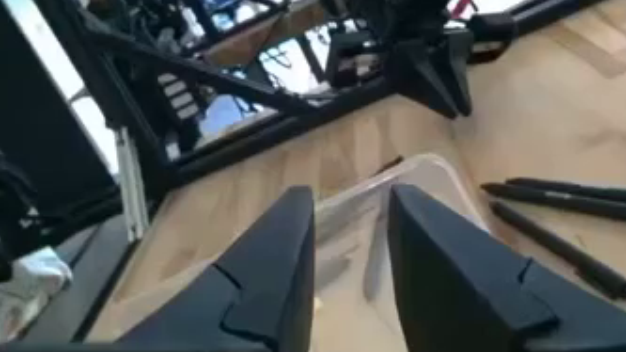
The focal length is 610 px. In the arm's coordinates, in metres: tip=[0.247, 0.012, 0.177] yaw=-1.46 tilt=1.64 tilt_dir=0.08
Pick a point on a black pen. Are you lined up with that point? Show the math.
Black pen: pixel (598, 275)
Spot straight below the gripper: below the image
Error right in the image ≈ 0.069 m
Error up in the image ≈ 0.193 m
Image right, in the arm's axes = (cos(yaw), sin(yaw)) = (cos(-1.46), sin(-1.46)) = (0.111, -0.994)
Image up, in the arm's axes = (-sin(yaw), cos(yaw)) = (0.994, 0.111)
Move = error right · image right + error up · image up = 0.069 · (0.111, -0.994) + 0.193 · (0.994, 0.111) = (0.200, -0.047) m
Goal = tip + move = (0.247, 0.012) + (0.200, -0.047) = (0.447, -0.035) m
Distance to move = √(0.200² + (-0.047)²) = 0.205 m
Lined up (within 0.02 m)? 0.205 ≥ 0.02, so no
